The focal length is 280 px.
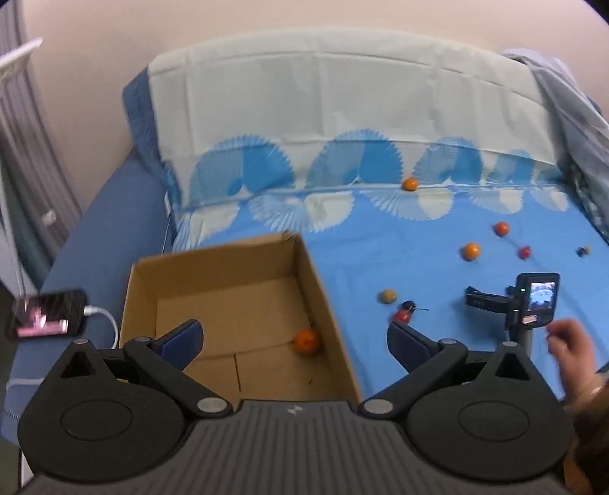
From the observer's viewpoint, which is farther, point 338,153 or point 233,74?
point 338,153

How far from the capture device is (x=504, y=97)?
591 mm

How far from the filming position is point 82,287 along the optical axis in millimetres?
307

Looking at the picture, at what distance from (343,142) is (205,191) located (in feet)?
1.16

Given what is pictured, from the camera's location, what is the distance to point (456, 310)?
0.43 metres

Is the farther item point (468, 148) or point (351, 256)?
point (468, 148)

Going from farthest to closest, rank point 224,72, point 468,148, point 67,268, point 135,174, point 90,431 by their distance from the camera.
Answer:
point 468,148 > point 135,174 > point 224,72 > point 67,268 > point 90,431

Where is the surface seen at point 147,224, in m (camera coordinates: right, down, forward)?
(-0.298, -0.060, 0.508)

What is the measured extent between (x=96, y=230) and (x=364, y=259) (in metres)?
0.50

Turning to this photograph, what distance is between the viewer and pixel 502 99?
594 millimetres

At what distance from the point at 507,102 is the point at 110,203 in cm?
109.6

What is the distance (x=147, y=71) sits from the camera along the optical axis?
0.50 m

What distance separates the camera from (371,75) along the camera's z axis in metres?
0.56

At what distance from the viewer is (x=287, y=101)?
579 millimetres

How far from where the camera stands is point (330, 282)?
0.50 metres

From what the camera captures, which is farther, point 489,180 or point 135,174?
point 489,180

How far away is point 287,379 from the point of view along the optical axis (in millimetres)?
345

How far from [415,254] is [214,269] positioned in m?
0.39

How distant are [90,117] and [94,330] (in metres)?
0.76

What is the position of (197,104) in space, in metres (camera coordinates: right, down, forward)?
(-0.228, -0.343, 0.553)

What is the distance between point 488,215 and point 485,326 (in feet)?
1.19

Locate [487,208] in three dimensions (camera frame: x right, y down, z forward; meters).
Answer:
(0.519, -0.125, 0.640)

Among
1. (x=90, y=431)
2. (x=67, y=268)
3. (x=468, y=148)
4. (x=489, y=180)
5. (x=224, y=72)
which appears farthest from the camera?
(x=489, y=180)
